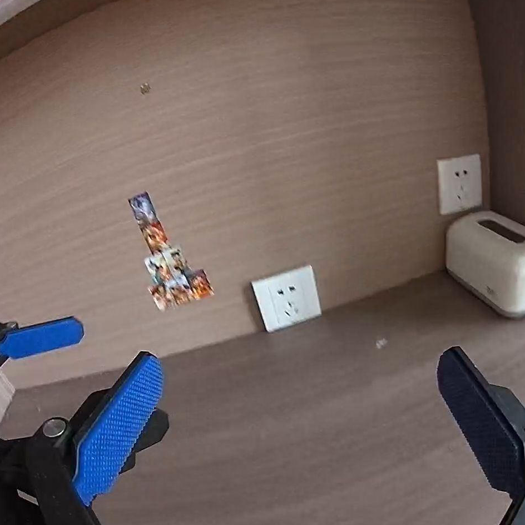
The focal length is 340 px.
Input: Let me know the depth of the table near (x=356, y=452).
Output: 29 centimetres.
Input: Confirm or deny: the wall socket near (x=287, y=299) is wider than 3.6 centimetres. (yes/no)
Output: Yes.
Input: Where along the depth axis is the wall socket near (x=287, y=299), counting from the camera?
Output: 48 centimetres.
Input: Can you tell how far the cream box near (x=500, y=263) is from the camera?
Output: 38 centimetres.
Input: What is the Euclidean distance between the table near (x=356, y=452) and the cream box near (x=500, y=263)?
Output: 29 centimetres.
